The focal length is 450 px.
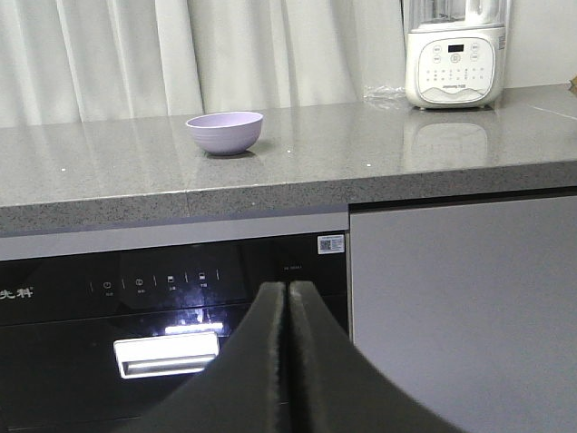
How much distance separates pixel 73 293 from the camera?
68.9 centimetres

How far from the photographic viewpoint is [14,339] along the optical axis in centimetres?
71.6

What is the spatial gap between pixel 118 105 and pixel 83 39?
0.582 ft

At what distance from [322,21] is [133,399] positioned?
37.51 inches

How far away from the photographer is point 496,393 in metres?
0.803

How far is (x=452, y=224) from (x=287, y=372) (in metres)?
0.607

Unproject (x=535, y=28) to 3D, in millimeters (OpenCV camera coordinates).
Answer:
(639, -487, 1163)

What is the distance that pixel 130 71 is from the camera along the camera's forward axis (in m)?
1.157

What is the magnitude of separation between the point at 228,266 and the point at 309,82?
69.4 centimetres

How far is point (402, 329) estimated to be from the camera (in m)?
0.742

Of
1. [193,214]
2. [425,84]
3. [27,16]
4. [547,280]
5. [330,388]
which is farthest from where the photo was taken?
[27,16]

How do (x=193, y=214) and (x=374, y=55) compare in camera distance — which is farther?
(x=374, y=55)

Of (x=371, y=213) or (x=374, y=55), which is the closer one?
(x=371, y=213)

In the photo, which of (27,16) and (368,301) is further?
(27,16)

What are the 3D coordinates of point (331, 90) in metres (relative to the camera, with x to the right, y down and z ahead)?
(0.116, -0.340, 1.206)

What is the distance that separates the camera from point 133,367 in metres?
0.749

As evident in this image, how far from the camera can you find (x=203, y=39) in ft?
3.811

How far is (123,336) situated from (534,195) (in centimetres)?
65.8

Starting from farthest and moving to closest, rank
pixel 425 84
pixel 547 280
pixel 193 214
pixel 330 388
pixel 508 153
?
pixel 425 84 → pixel 547 280 → pixel 508 153 → pixel 193 214 → pixel 330 388

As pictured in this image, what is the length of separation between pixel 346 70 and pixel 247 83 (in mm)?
264

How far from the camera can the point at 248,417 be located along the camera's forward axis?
0.205ft

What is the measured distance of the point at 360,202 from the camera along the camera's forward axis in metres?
0.632

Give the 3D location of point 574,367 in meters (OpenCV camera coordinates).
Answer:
(0.489, 0.257, 0.785)
